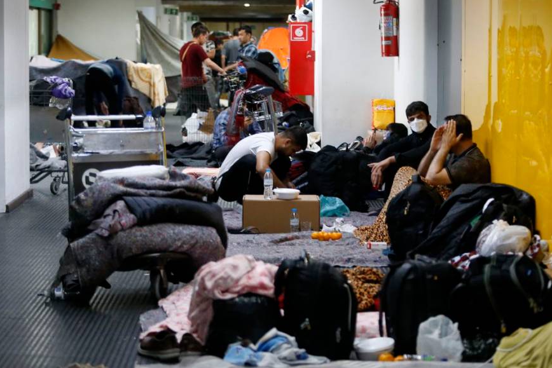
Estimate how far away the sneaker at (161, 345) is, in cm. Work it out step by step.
Edge pixels: (137, 349), (180, 349)
Physical size parallel to the image plane ≈ 20.1 cm
Size in pixels = 180 − 137 = 43 px
Focal length ≈ 1010 px
Distance = focal length × physical size ÷ size in pixels = 1010 × 20.1 ÷ 43 = 472.1 cm
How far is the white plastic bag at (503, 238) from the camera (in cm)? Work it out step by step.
Edge pixels: (476, 241), (531, 237)
Physical size parallel to the image plane ≈ 30.2 cm
Size in pixels = √((531 − 476)² + (241 − 237)²) = 55 px
Distance = focal length × physical size ÷ size in pixels = 1010 × 30.2 ÷ 55 = 554.6 cm
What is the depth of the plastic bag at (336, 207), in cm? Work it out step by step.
Edge pixels: (320, 209), (349, 210)
Physical size parallel to the image plane ≈ 25.7 cm
Size in pixels = √((349 − 320)² + (210 − 209)²) = 29 px
Distance = focal length × physical size ÷ size in pixels = 1010 × 25.7 ÷ 29 = 895.1 cm
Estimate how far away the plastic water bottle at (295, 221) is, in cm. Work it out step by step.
Edge pixels: (294, 207), (295, 232)
Physical size parallel to the image plane ≈ 19.3 cm
Size in pixels = √((295 − 294)² + (232 − 207)²) = 25 px
Distance = focal length × physical size ÷ size in pixels = 1010 × 19.3 ÷ 25 = 779.7 cm
